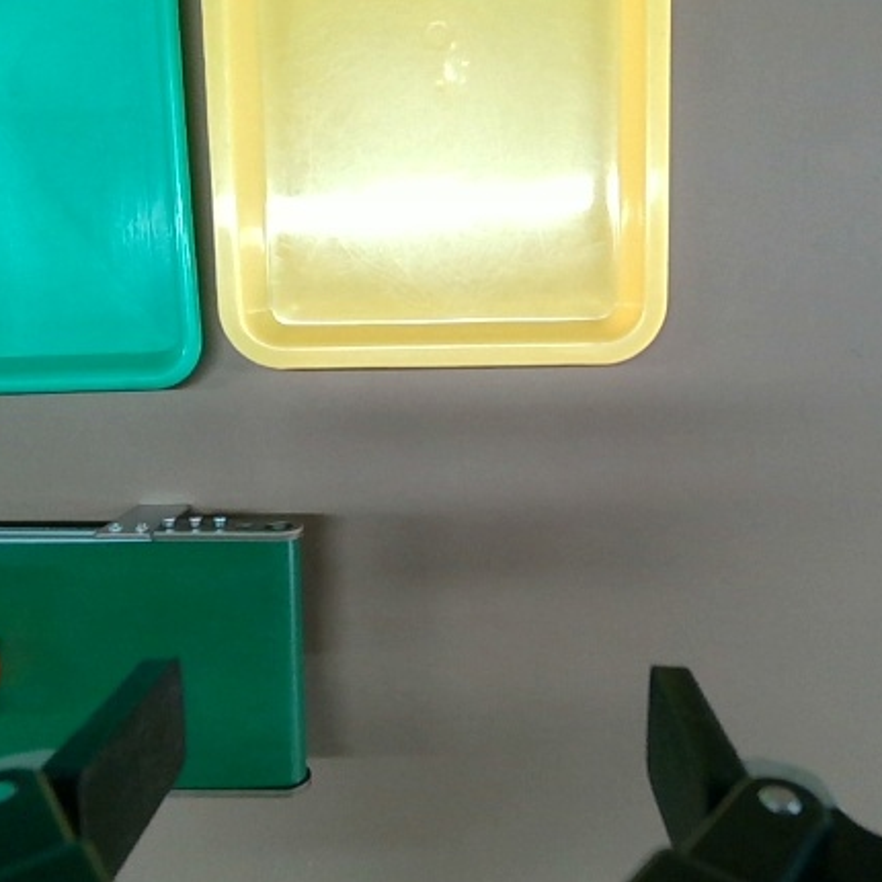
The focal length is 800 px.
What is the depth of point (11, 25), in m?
0.472
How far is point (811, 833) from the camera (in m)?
0.098
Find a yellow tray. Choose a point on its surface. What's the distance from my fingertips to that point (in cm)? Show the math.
Where the fingertips would meet: pixel (422, 684), depth: about 16.4 cm
Yellow tray: pixel (439, 72), depth: about 47.4 cm
Forward = object depth - fingertip depth = 47.4 - 16.4 = 31.0 cm
Right of the fingertips: about -1.0 cm
Down from the fingertips: about -25.3 cm
Total distance = sqrt(forward^2 + right^2 + down^2) = sqrt(31.0^2 + (-1.0)^2 + (-25.3)^2) = 40.0 cm
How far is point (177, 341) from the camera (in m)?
0.490
